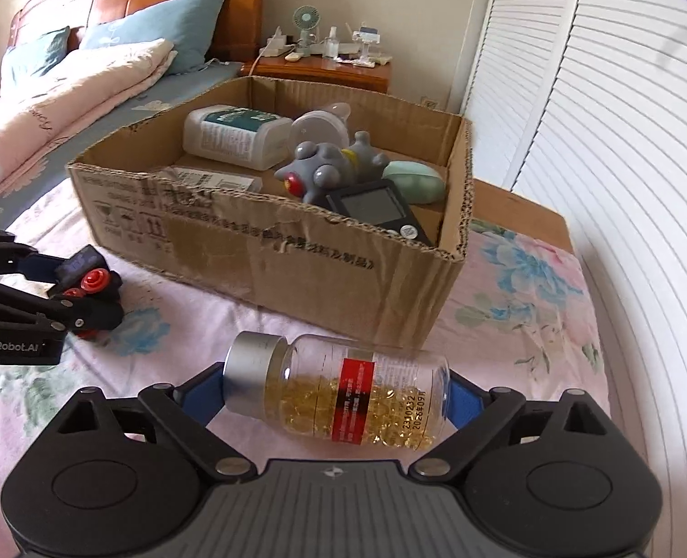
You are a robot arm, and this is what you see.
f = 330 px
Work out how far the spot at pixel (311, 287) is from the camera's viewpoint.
16.6cm.
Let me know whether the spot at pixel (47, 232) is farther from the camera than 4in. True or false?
True.
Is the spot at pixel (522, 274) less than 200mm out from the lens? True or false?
False.
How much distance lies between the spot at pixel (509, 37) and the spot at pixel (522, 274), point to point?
94.8cm.
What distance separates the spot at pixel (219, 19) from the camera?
92.0cm.
